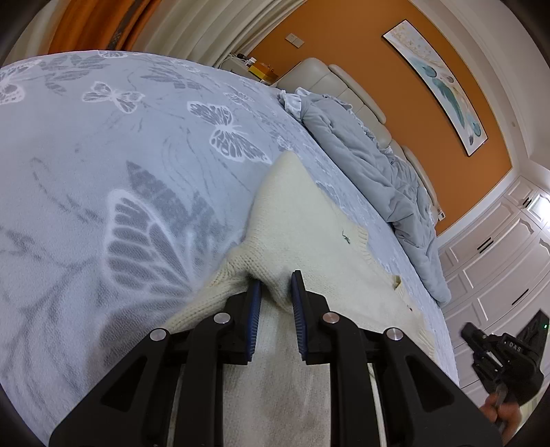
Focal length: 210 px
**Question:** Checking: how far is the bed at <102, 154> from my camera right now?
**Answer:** 9.1 cm.

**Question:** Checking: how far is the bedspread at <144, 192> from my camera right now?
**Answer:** 10.3 cm.

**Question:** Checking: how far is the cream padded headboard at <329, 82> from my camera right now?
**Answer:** 126.3 cm.

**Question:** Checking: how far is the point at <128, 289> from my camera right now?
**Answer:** 7.0 cm.

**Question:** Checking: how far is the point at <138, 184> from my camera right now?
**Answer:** 10.3 cm.

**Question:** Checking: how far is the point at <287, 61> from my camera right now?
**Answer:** 143.1 cm.

